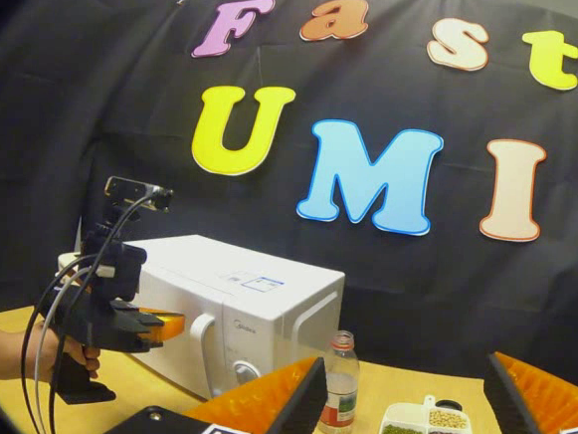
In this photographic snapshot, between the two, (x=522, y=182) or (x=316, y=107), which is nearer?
(x=522, y=182)

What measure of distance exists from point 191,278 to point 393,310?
1.650 ft

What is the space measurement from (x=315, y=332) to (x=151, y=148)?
91.9 cm

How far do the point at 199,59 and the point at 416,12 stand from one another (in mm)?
751

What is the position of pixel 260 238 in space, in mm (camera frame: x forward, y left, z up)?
(884, 82, -65)

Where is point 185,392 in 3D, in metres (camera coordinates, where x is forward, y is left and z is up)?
(0.471, 0.216, -0.332)

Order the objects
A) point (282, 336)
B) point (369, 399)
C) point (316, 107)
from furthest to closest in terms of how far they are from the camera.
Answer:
point (316, 107) → point (369, 399) → point (282, 336)

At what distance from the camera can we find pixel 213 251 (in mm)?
672

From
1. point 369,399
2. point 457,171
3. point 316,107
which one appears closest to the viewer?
point 369,399

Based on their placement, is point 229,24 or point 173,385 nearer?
point 173,385

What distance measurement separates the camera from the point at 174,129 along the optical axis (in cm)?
101.9

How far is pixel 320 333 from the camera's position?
52.7 centimetres

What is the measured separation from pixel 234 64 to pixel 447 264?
95.2cm

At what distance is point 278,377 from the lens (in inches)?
4.92

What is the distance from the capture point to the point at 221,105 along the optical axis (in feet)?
3.129

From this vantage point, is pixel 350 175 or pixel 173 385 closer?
pixel 173 385

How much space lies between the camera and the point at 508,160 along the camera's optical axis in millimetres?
614

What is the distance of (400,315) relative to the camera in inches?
28.28

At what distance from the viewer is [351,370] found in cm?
38.9

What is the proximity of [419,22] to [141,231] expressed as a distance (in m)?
1.171

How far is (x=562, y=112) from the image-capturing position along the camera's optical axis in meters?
0.549

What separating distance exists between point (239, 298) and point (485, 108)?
737mm

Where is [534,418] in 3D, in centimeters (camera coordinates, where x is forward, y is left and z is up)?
(6.0, -7.1, -7.7)
